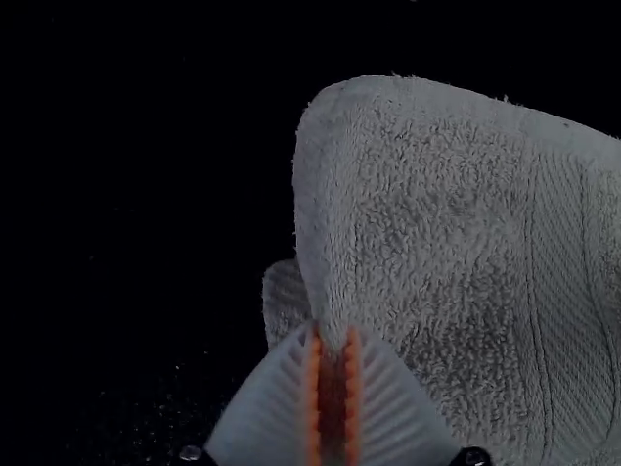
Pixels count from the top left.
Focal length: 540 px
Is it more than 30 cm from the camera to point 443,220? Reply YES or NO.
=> NO
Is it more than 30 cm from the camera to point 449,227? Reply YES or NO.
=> NO
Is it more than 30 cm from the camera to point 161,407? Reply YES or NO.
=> NO
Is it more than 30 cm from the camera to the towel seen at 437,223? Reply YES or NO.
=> NO
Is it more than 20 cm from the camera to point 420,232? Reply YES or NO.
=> NO
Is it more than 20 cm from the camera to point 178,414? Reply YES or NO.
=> NO
